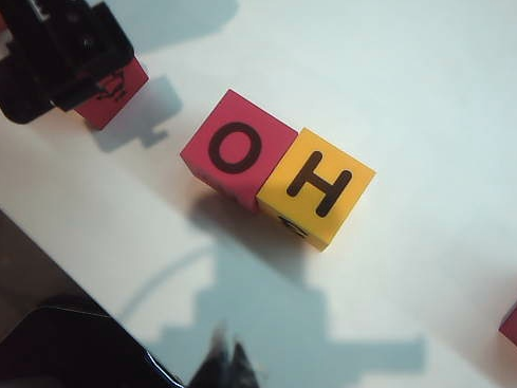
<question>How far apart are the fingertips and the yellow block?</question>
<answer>0.179 m</answer>
